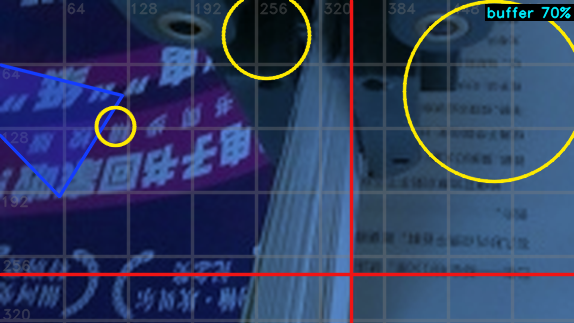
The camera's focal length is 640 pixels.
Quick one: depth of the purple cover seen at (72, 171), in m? 0.164 metres.
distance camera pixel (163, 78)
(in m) 0.166 metres.
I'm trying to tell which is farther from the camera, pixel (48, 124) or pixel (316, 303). Pixel (48, 124).
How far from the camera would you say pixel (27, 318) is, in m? 0.151 metres.
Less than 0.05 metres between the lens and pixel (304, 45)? Nope.
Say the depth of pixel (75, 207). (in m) 0.159 metres.
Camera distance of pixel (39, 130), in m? 0.171 metres.
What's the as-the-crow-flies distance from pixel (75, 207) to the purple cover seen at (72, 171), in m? 0.009 metres.
